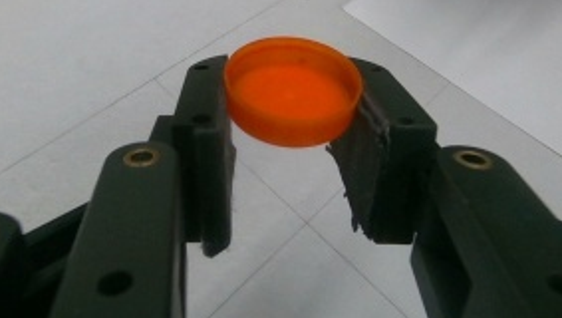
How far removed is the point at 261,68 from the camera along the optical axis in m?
0.111

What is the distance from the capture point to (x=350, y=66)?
106 millimetres

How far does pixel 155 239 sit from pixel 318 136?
0.161ft

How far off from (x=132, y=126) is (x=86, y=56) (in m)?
0.046

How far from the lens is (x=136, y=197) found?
0.067 m

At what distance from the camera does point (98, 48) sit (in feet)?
0.631

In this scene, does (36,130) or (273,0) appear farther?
(273,0)

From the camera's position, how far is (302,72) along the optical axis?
4.32 inches

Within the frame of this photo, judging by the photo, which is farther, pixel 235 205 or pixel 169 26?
pixel 169 26

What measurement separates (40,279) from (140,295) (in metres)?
0.024

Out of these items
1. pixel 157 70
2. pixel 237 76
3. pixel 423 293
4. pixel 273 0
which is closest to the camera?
pixel 423 293

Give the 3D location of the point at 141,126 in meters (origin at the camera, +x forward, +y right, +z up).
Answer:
(0.174, -0.057, 0.014)

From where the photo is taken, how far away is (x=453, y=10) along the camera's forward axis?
23.3 centimetres

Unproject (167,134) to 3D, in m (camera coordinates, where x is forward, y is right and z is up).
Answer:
(0.090, -0.024, 0.005)

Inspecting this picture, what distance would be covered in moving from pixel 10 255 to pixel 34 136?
125mm

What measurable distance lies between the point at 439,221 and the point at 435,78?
14.2 cm

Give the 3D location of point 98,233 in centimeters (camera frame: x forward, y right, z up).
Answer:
(6.1, -2.6, -1.1)

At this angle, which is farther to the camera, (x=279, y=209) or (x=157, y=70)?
(x=157, y=70)

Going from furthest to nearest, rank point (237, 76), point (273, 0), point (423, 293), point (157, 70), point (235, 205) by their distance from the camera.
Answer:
point (273, 0), point (157, 70), point (235, 205), point (237, 76), point (423, 293)

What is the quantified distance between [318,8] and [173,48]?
7.9 cm

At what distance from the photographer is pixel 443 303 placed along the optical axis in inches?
3.02

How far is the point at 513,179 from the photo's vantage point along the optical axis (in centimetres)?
7.6

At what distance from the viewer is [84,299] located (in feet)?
0.168
